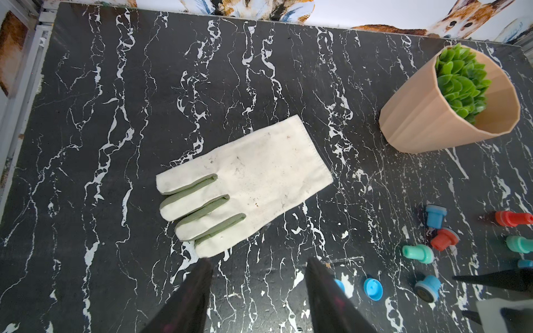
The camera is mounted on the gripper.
**If I widen the canvas only on the side where the flowerpot lies relative to the gripper, do I extend the right or left edge?**
right

**For a person standing where the camera is and facing the same way, which hand, left or right, is farther from the flowerpot?**
left

**If you slide a sheet of paper up over the printed photo from its bottom edge, which of the white glove or the flowerpot gets hidden first?**
the white glove

